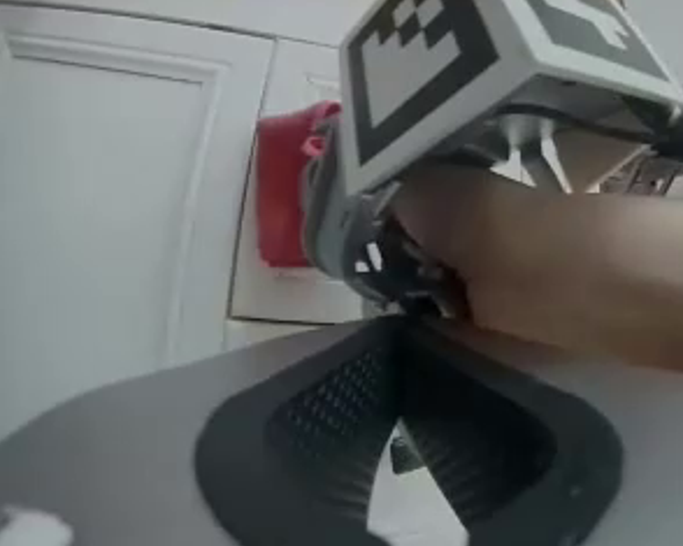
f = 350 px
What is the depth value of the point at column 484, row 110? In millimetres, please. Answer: 70 millimetres
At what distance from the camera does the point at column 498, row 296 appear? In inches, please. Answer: 4.4 inches
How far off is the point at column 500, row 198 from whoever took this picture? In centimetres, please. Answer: 10.6 centimetres
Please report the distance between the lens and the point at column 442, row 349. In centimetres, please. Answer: 7.7 centimetres
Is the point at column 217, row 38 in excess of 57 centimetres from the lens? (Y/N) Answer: N
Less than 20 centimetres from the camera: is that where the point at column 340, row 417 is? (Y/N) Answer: Y
